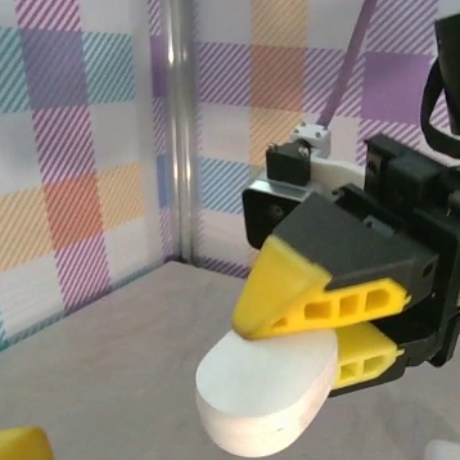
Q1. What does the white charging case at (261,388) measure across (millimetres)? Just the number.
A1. 45

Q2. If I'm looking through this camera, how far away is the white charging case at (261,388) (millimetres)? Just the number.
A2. 164

